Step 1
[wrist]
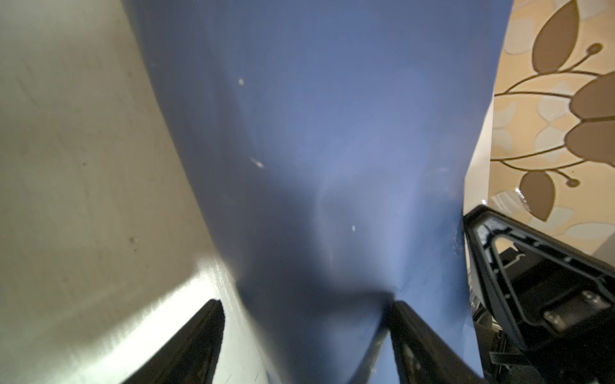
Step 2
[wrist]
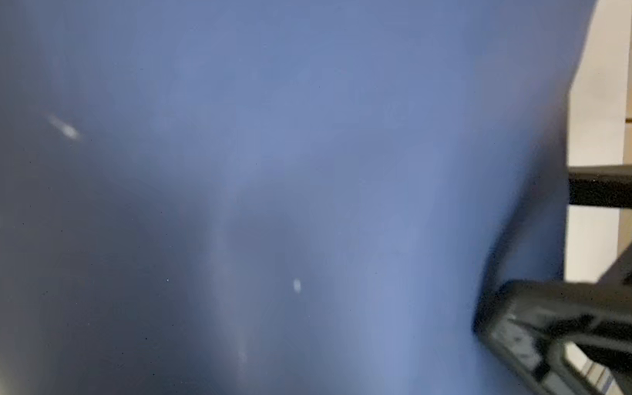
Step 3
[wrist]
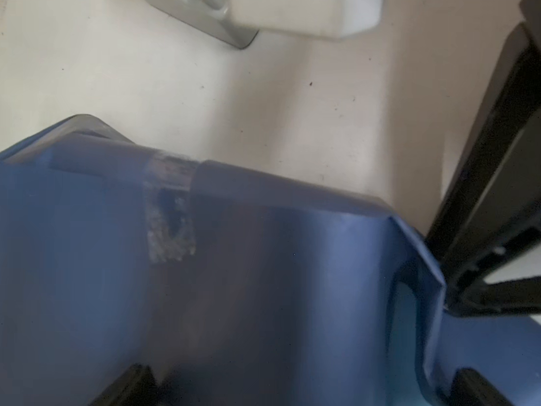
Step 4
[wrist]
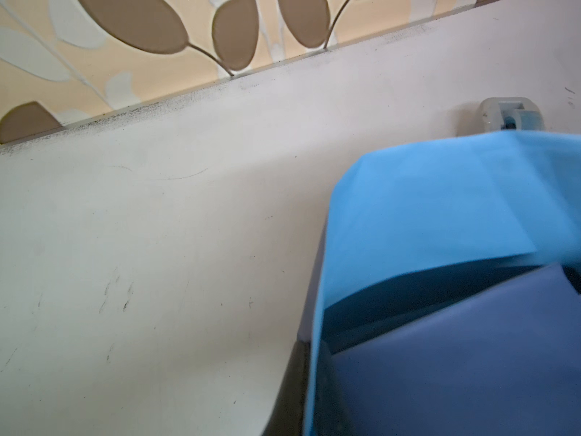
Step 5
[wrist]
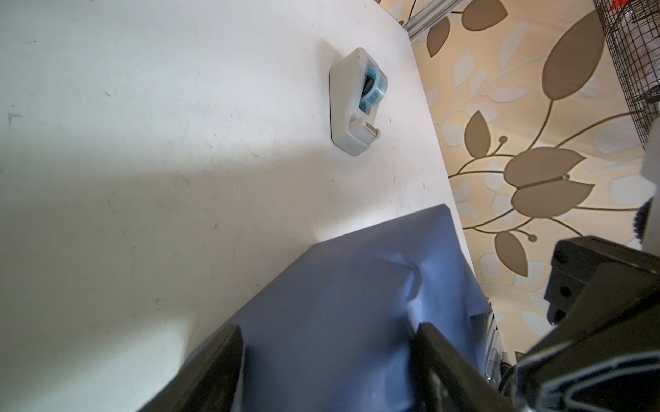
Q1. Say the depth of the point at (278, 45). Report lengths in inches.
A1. The distance between the lens and the point at (278, 45) is 10.0 inches.

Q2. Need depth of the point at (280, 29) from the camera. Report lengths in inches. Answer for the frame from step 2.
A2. The camera sees the point at (280, 29) at a depth of 2.1 inches.

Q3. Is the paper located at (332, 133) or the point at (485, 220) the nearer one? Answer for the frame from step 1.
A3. Between the paper located at (332, 133) and the point at (485, 220), the one closer to the camera is the paper located at (332, 133).

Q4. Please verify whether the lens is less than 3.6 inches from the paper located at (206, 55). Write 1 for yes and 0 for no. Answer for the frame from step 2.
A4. 1

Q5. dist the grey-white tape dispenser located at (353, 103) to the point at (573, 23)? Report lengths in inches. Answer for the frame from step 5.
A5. Straight-line distance, the grey-white tape dispenser located at (353, 103) to the point at (573, 23): 21.4 inches.

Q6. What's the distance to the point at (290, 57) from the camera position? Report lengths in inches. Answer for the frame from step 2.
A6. As far as I can tell, the point at (290, 57) is 2.2 inches from the camera.

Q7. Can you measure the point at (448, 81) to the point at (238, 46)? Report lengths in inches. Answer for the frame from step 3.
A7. The estimated distance from the point at (238, 46) to the point at (448, 81) is 4.5 inches.

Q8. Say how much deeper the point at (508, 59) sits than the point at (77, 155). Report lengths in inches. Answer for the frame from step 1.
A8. The distance from the camera to the point at (508, 59) exceeds that to the point at (77, 155) by 15.1 inches.

